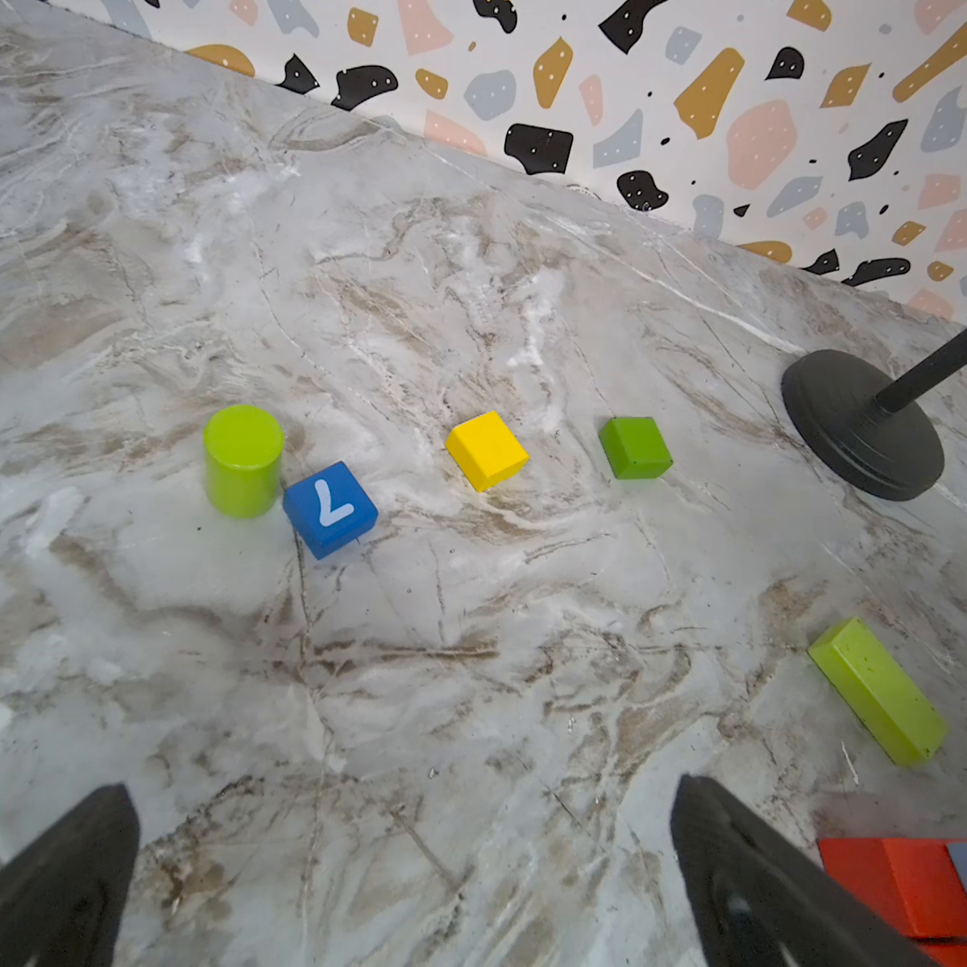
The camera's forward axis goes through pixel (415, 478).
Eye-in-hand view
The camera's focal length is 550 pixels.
(1) Relative to the point where the closed fingertips meet, find the position of the lime cylinder along the camera axes x forward, y left, z up. Give the answer in m.
Solution: (0.117, 0.064, 0.077)
